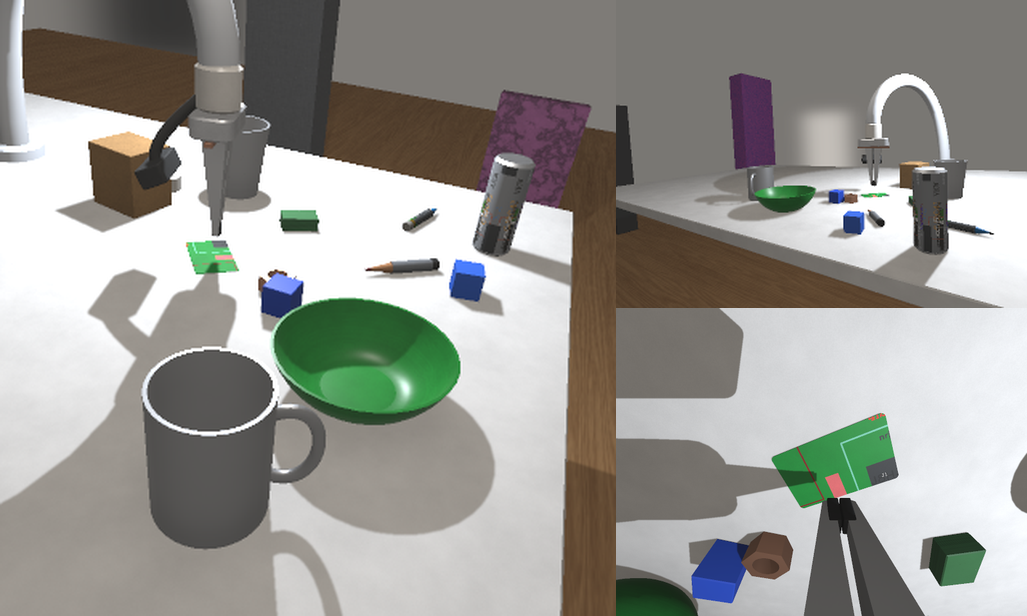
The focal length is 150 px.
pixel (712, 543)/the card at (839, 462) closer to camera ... The card at (839, 462).
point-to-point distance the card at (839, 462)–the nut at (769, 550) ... 100 mm.
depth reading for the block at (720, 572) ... 127 mm.
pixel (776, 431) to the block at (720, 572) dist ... 130 mm.
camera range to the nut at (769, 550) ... 131 mm.
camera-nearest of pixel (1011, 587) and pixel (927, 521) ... Pixel (927, 521).
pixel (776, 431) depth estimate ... 103 mm.
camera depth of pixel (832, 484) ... 121 mm.
